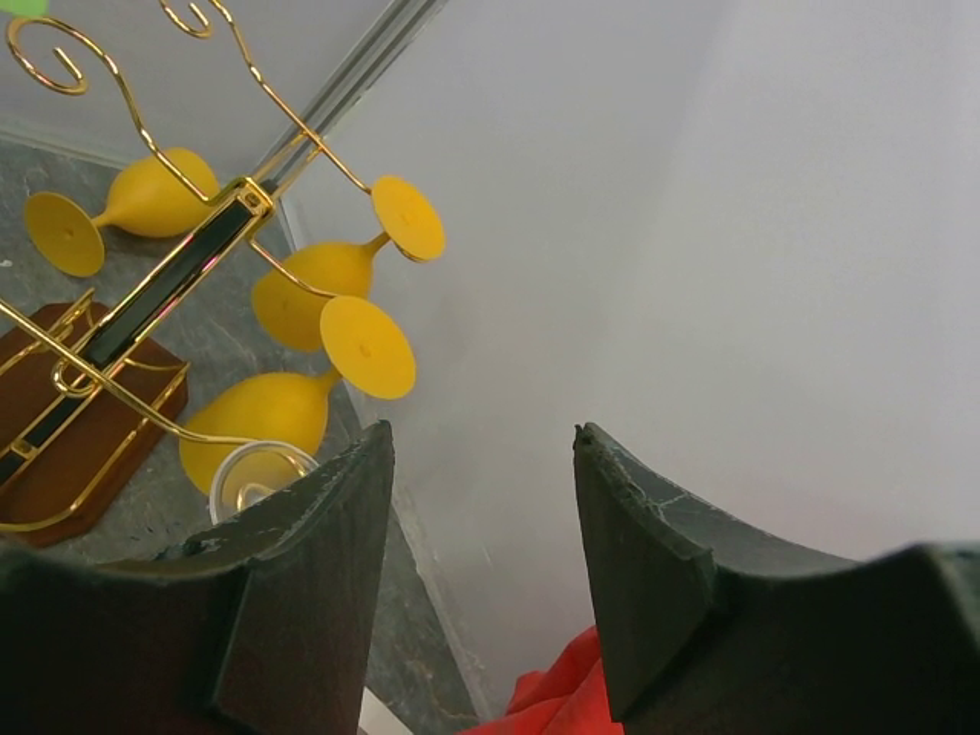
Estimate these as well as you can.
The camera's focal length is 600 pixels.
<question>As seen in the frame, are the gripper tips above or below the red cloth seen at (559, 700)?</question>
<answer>above</answer>
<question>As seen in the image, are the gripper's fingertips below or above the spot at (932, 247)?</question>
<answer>below</answer>
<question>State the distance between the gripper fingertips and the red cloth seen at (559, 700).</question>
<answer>0.29 m</answer>
